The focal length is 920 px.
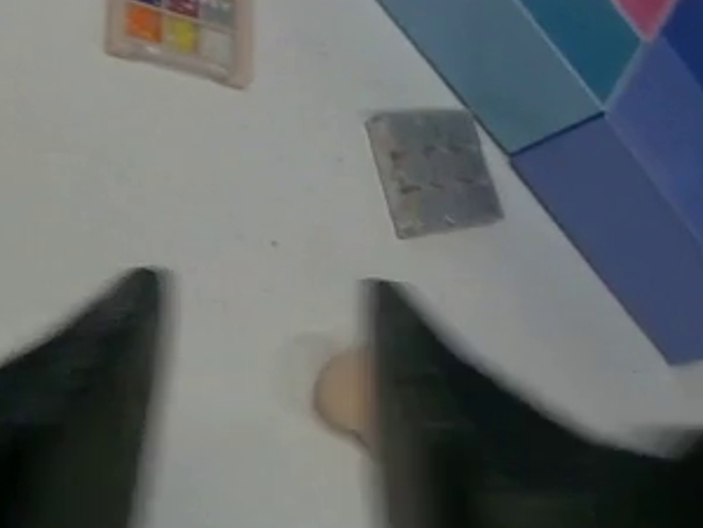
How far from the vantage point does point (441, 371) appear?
0.102m

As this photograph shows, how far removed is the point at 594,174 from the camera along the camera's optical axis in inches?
20.07

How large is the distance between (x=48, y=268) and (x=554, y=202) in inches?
11.86

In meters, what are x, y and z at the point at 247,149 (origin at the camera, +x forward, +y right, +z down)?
(0.428, -0.049, -0.054)

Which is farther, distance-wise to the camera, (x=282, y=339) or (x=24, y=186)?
(x=282, y=339)

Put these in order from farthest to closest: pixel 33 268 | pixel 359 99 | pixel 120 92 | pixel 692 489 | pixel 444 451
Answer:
pixel 359 99 → pixel 120 92 → pixel 33 268 → pixel 444 451 → pixel 692 489

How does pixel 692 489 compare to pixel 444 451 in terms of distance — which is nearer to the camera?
pixel 692 489

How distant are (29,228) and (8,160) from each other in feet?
0.094

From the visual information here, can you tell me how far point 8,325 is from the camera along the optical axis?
340 mm

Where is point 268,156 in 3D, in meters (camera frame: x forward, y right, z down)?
(0.434, -0.040, -0.052)

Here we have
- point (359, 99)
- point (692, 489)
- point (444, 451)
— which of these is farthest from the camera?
point (359, 99)

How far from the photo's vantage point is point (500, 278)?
50.8cm

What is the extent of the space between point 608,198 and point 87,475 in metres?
0.454

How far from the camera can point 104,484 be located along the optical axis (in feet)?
0.354

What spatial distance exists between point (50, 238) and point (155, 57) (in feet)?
0.331

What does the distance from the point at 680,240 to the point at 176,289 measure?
0.923 feet

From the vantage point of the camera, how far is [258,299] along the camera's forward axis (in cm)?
41.0

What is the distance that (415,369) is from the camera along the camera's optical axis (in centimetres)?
10.2

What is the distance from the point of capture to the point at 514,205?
0.530 meters

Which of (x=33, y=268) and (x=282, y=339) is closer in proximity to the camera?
(x=33, y=268)

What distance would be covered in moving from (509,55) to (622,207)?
4.19 inches

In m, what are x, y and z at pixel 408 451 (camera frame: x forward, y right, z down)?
(0.086, 0.005, 0.017)

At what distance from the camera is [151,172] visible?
1.289ft
